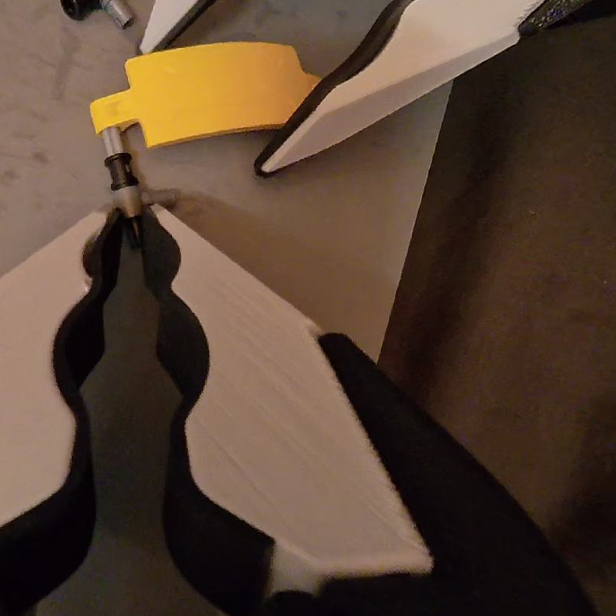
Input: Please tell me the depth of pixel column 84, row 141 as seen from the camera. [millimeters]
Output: 148 mm
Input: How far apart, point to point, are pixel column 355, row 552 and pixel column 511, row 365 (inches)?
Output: 5.5 in
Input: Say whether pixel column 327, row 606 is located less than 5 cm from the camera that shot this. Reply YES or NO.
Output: NO
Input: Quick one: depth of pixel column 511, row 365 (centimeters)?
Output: 20.0 cm
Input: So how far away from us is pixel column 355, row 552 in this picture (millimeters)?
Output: 71 mm
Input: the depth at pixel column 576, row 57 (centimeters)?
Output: 24.9 cm
